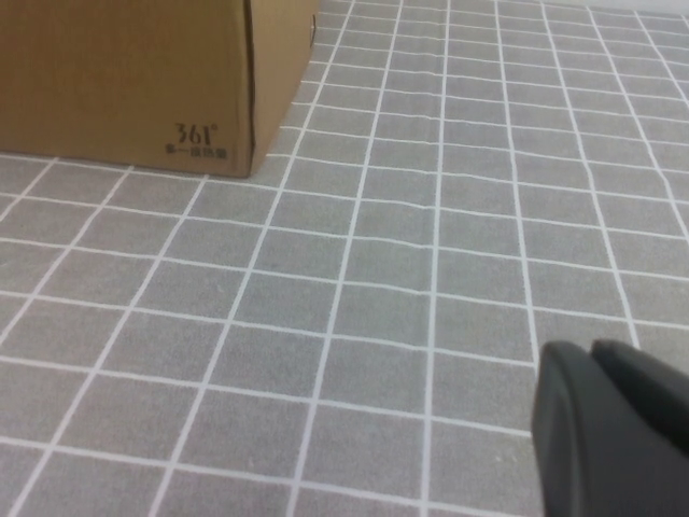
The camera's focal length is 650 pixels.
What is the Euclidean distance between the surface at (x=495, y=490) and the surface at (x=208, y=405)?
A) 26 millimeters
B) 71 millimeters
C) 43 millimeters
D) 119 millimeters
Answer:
D
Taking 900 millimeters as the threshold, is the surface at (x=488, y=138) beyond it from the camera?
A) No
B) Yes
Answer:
A
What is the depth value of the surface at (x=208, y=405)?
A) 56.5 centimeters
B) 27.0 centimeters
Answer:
B
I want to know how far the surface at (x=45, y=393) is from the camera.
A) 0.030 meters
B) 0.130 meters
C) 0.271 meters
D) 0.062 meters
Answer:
C
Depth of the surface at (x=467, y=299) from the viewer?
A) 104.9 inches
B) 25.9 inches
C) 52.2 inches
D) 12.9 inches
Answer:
D
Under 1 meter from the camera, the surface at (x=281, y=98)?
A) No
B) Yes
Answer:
B
